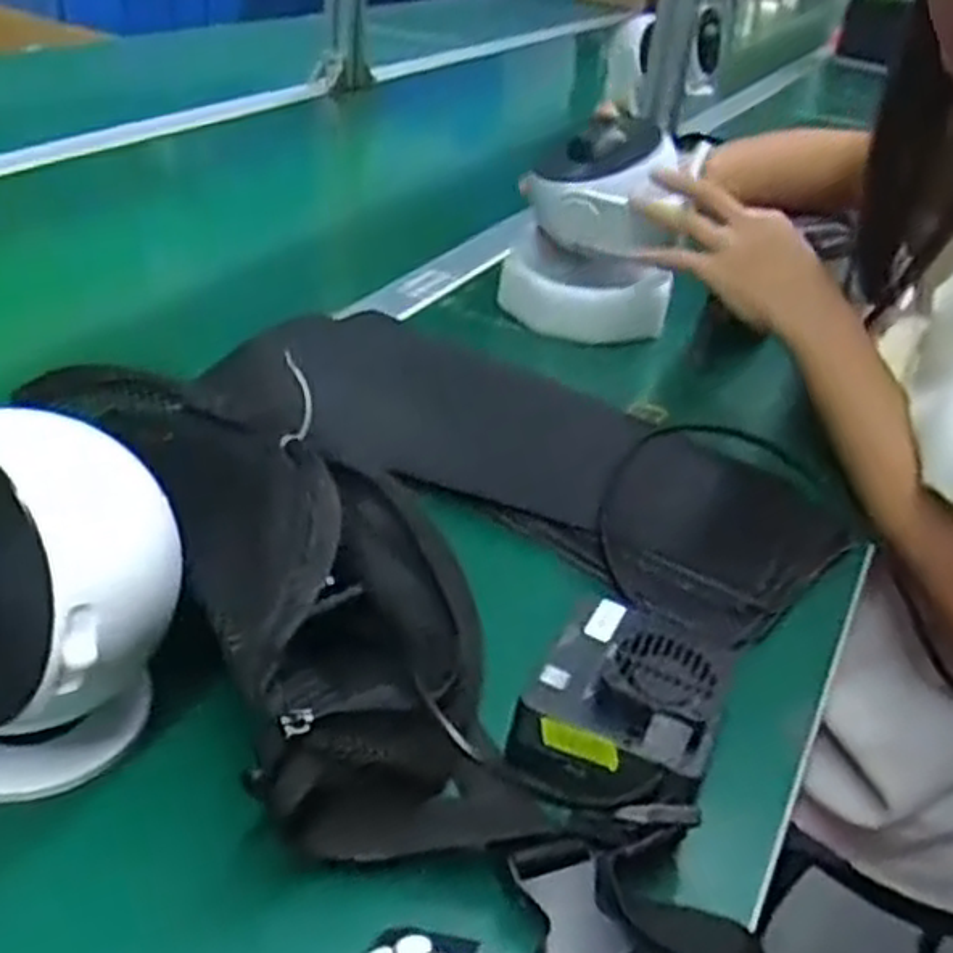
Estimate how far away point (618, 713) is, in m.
0.365
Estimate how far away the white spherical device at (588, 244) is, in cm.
72.7
